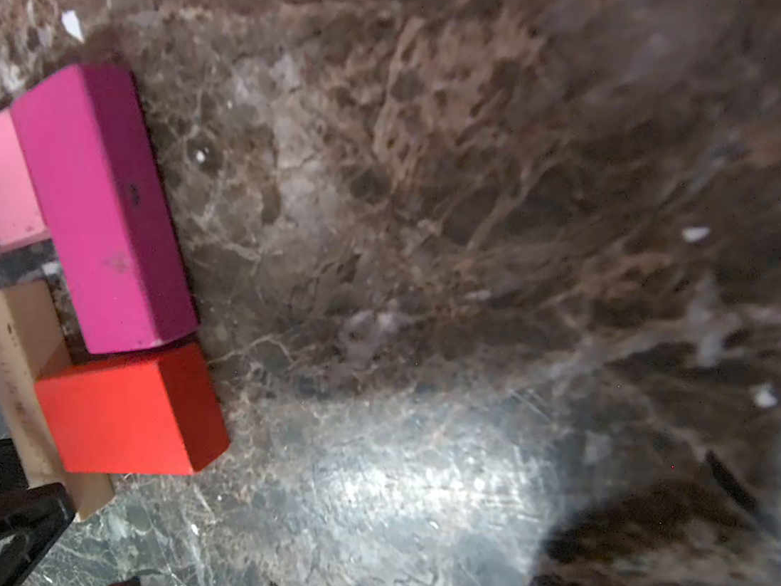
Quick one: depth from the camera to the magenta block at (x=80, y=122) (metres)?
About 0.105 m
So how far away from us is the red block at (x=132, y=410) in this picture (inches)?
About 4.9 in
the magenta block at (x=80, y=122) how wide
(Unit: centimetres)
About 3.1 cm
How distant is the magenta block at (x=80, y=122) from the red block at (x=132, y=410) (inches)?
About 2.6 in
